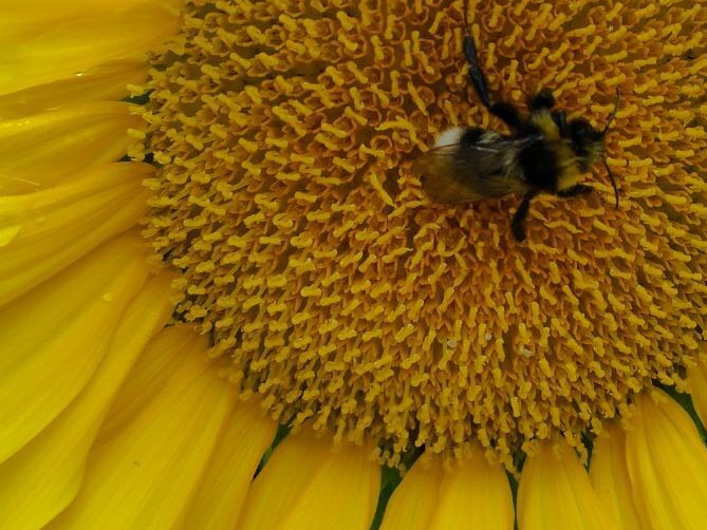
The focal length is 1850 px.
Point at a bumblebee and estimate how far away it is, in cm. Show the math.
Position in the image: (513, 155)
Opposite edges: (421, 158), (602, 147)
Apparent size = √((602 − 421)² + (158 − 147)²) = 181 px
True size ≈ 1.7 cm
Distance = focal length × true size / apparent size = 1850 × 1.7 / 181 = 17.4 cm
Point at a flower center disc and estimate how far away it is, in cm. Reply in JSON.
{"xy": [387, 84], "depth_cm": 17.4}
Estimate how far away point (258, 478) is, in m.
0.19
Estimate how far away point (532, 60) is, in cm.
17.3
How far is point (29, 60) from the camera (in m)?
0.16
